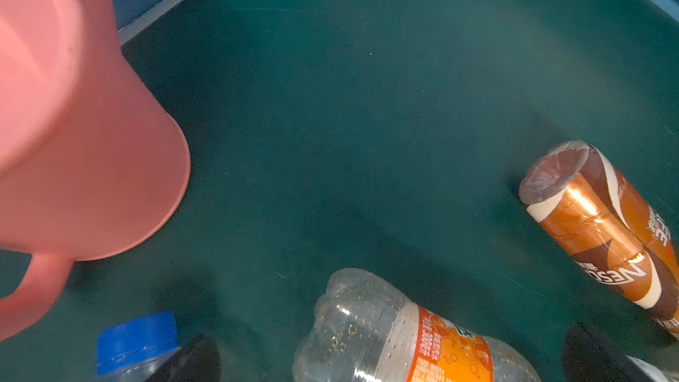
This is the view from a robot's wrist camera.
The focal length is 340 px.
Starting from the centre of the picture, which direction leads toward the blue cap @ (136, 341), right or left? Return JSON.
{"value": "left"}
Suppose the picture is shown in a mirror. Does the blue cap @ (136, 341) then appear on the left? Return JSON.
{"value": "no"}
